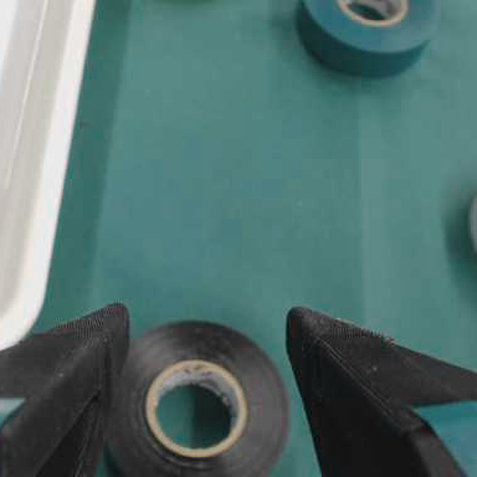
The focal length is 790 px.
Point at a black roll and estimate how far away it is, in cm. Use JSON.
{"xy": [186, 353], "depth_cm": 29.4}
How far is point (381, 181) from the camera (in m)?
0.365
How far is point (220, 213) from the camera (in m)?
0.346
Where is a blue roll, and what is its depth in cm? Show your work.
Pixel: (364, 37)
Endpoints: (301, 38), (431, 38)
Size in the image = 431 - 301 = 130 px
Physical size ≈ 6.3 cm
Depth = focal length * physical size / size in the image = 790 * 6.3 / 130 = 38.3 cm
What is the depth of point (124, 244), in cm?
33.2
